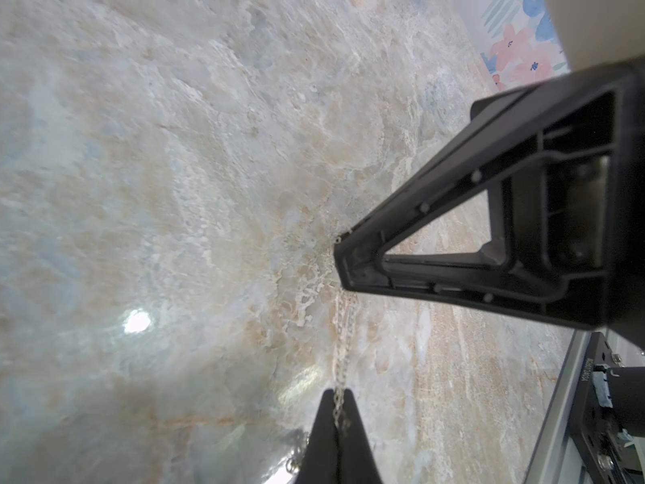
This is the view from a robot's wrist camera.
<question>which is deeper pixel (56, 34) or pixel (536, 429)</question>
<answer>pixel (536, 429)</answer>
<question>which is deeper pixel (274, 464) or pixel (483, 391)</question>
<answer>pixel (483, 391)</answer>
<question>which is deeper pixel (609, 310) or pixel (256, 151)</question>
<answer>pixel (256, 151)</answer>
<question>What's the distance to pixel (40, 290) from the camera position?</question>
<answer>9.1 cm</answer>
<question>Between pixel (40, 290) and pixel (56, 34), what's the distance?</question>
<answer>10.1 cm</answer>
